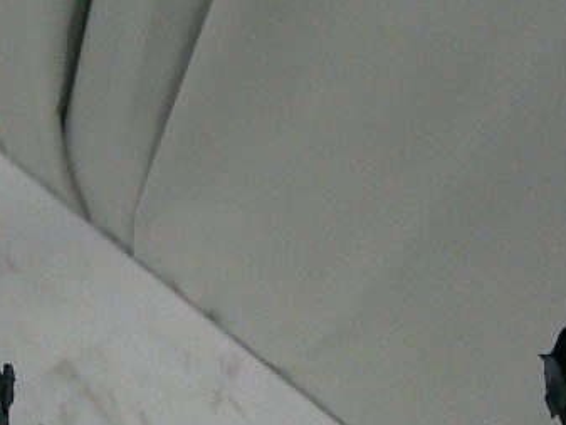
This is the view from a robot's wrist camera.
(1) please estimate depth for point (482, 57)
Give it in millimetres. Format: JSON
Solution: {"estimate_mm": 260}
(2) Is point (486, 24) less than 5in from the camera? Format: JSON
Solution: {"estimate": false}
